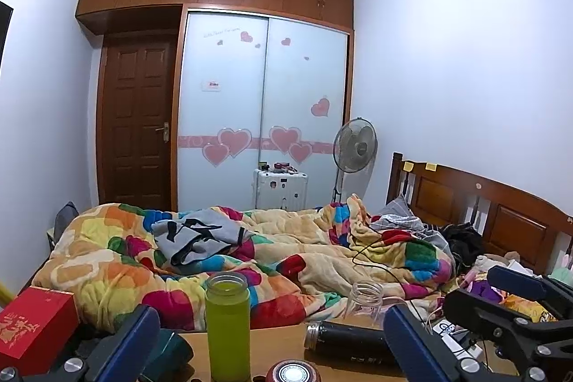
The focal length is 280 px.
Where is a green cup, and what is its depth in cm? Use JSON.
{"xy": [226, 328], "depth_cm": 34.8}
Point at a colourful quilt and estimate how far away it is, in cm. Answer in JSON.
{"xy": [260, 250], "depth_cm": 99.0}
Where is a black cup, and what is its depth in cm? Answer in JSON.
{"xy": [346, 342], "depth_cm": 43.2}
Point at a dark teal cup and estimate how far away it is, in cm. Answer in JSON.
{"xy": [167, 356], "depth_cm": 36.0}
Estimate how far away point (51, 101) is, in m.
1.422
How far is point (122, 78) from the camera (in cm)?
223.2
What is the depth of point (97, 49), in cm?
200.1
